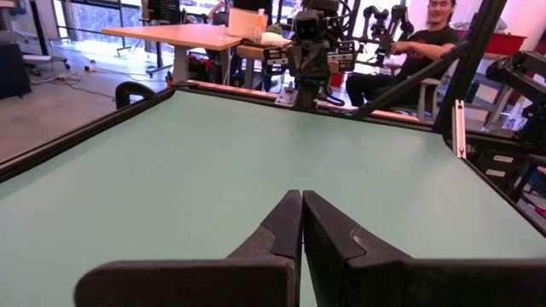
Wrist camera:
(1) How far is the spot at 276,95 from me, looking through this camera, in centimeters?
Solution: 83.8 cm
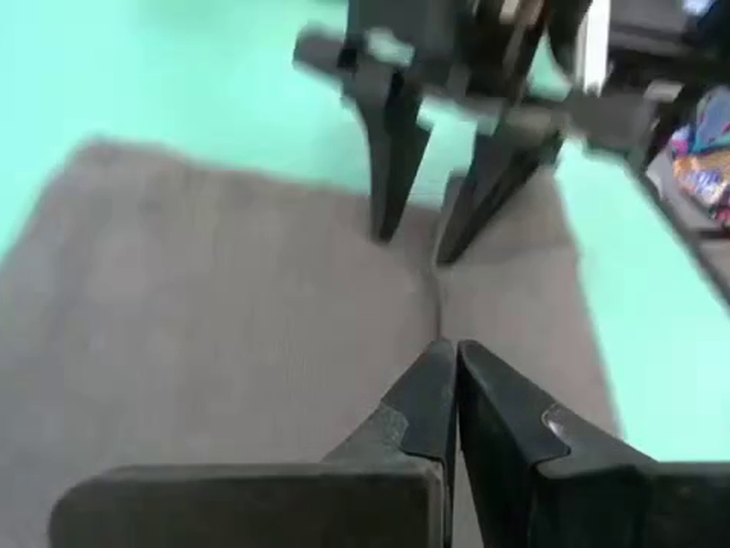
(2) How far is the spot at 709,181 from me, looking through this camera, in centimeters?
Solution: 238.8 cm
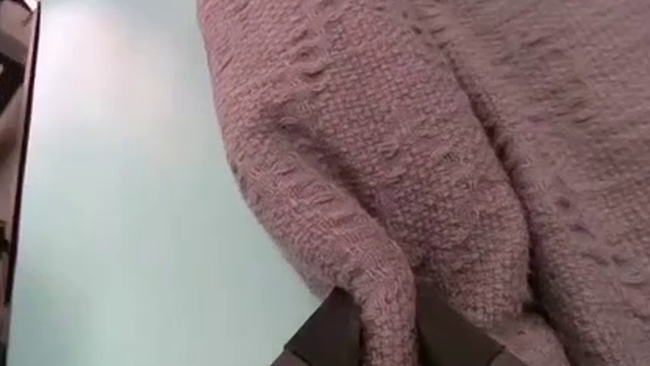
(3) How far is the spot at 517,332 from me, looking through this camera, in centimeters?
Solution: 10.4 cm
